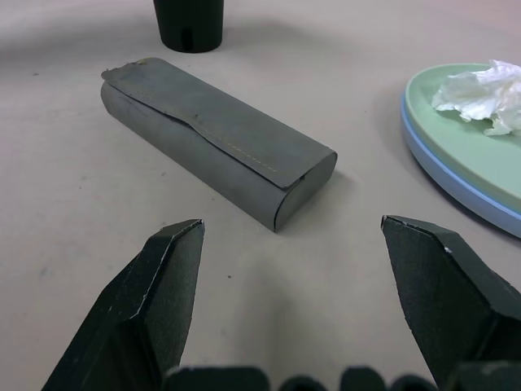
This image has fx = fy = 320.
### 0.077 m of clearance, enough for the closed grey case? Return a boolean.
true

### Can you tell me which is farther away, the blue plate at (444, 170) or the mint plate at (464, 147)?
mint plate

